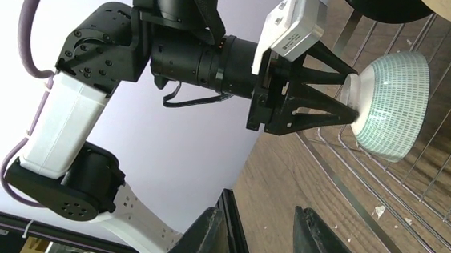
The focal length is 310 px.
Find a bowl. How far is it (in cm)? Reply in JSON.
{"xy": [388, 95], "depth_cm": 27.3}
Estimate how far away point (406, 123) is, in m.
0.27
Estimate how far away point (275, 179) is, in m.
0.65
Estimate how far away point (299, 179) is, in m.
0.56
